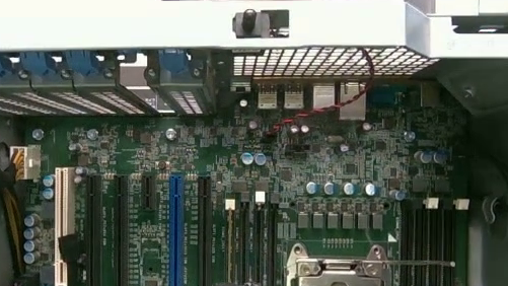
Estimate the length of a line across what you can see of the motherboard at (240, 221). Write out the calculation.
Physical span ≈ 31.7 cm
Edge pixels: (25, 220), (465, 224)
Apparent span = √((465 − 25)² + (224 − 220)²) = 440 px
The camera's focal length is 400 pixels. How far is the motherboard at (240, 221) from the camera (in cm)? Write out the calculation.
Depth = focal length × physical span / apparent span = 400 × 31.7 / 440 = 28.8 cm
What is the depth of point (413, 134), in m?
0.28
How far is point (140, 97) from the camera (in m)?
0.22
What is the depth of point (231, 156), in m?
0.29
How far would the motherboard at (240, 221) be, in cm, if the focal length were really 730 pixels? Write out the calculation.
Depth = focal length × physical span / apparent span = 730 × 31.7 / 440 = 52.6 cm
